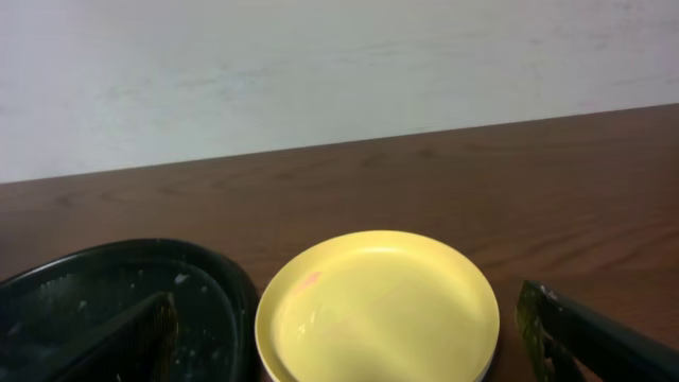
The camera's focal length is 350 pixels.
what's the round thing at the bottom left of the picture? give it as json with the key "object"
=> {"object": "shiny black round dish"}
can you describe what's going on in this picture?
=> a yellow round dish and a shiny black round dish sit side by side in front of a brown wood-grain surface, with a pale wall behind. dark gripper fingers poke in at the bottom left and bottom right. nothing is being held right now.
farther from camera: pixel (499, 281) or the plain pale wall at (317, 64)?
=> plain pale wall at (317, 64)
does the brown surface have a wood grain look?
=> yes, you can see wood grain on it.
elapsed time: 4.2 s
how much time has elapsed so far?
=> 4.2 seconds
